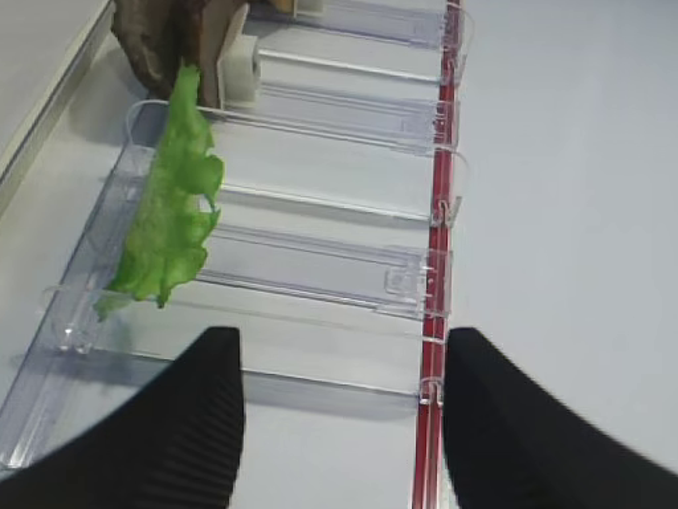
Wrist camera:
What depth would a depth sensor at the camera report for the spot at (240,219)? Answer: ~0.351 m
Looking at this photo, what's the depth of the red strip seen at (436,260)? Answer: ~0.347 m
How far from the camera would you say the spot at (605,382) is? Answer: ~0.316 m
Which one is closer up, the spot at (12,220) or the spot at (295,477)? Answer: the spot at (295,477)
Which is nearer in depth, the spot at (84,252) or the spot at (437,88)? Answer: the spot at (84,252)
